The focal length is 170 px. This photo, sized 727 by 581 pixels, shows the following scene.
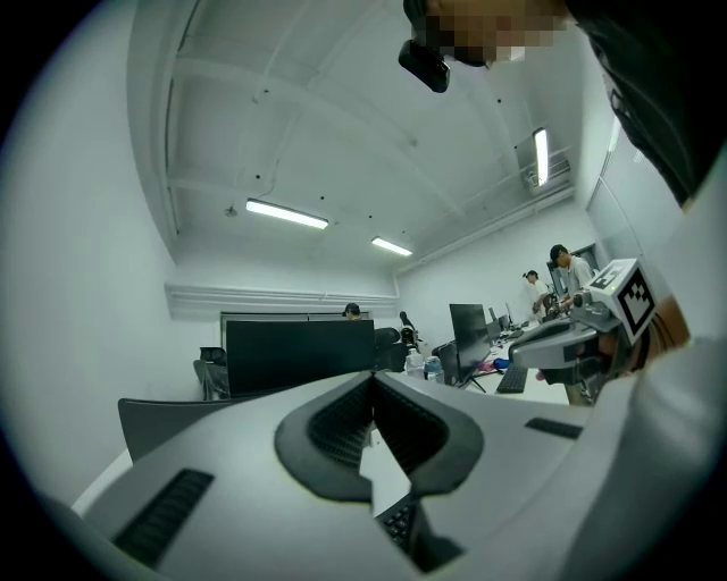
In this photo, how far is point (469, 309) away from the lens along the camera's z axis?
901 mm

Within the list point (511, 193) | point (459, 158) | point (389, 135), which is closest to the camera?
point (389, 135)

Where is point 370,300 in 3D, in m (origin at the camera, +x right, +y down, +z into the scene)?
(0.124, 0.279, 4.266)

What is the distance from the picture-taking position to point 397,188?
9.166 feet

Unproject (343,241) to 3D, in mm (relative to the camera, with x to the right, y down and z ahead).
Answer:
(-493, -1064, 3696)

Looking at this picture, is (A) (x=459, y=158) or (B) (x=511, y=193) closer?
(A) (x=459, y=158)

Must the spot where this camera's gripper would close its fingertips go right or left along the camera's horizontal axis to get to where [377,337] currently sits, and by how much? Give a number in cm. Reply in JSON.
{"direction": "right", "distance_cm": 10.2}

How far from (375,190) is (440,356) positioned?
9.352ft

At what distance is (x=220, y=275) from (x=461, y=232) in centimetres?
514.9

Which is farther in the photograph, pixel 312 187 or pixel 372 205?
pixel 372 205

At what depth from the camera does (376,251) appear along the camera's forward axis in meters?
4.36

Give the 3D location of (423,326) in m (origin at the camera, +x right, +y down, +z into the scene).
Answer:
(1.490, 0.974, 4.290)

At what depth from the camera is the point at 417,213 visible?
3.50 meters

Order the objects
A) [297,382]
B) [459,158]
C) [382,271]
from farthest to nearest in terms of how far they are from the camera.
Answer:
[382,271]
[459,158]
[297,382]

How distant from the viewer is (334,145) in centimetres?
190.4

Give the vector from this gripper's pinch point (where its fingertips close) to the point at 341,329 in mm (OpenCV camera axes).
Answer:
(-110, 116, 585)

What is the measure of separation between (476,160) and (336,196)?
8.326 feet

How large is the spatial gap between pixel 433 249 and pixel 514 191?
7.875 feet

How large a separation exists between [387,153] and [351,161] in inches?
21.49

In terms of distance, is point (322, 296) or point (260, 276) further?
point (322, 296)

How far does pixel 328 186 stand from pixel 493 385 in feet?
10.17

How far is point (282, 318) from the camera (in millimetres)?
3246

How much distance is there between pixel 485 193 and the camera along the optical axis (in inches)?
113.16

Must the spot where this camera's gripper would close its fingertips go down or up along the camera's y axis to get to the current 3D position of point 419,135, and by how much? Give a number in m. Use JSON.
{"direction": "up", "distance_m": 2.207}

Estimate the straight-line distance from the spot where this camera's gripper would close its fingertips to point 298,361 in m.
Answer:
0.54

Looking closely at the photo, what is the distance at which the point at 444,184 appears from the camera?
2724 mm

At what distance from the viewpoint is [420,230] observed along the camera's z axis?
13.391 feet
